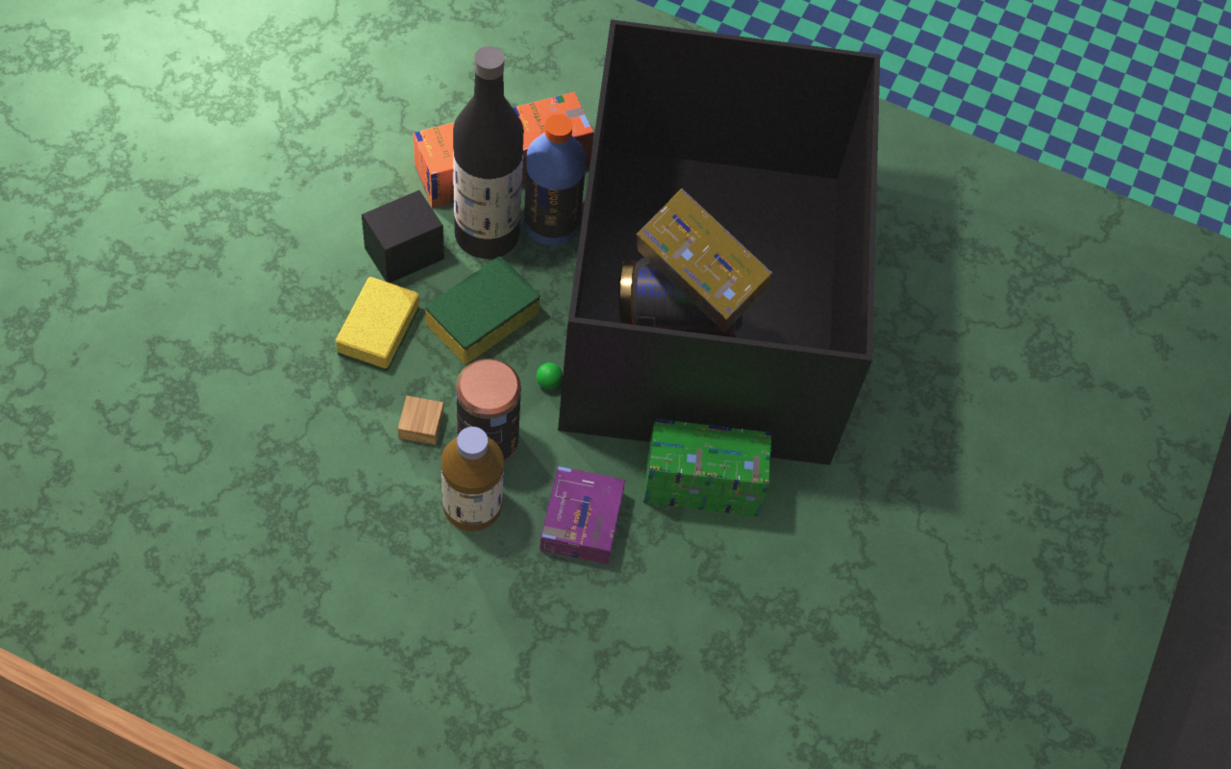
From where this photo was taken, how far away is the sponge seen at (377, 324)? 180 cm.
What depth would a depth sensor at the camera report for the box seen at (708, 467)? 169 cm.
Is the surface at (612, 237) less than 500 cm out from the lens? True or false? True.
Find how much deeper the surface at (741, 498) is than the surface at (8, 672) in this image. 36 cm.
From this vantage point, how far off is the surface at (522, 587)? 169 cm.
